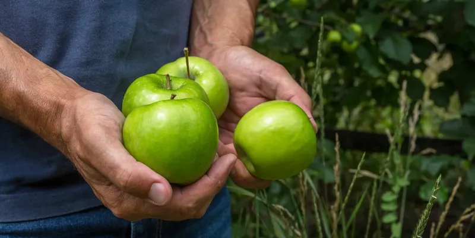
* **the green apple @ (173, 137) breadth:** 3.3 inches.
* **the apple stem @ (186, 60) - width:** 0.1 inches.
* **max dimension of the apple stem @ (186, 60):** 1.2 inches.
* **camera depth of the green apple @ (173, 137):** 27.5 inches.
